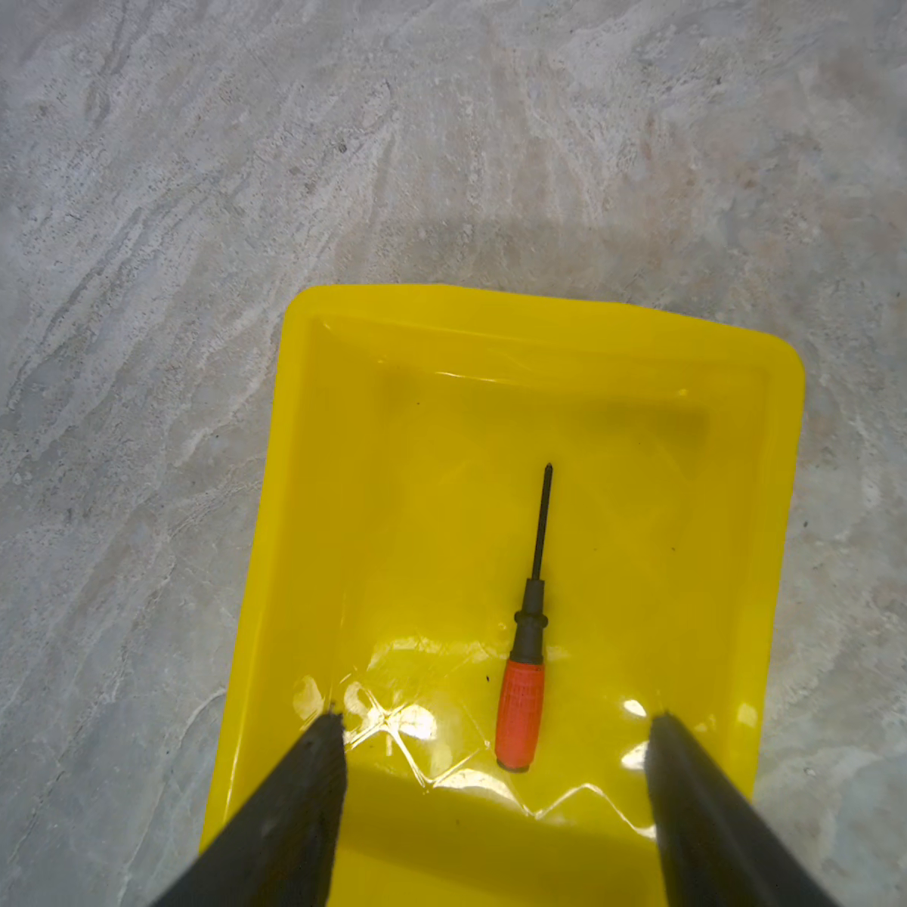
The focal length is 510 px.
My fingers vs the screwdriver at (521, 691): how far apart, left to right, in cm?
right 1.0 centimeters
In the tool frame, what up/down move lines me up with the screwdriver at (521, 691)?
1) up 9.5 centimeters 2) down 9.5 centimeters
2) down 9.5 centimeters
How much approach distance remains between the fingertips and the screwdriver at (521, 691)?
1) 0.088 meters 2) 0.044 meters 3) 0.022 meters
1) 0.088 meters
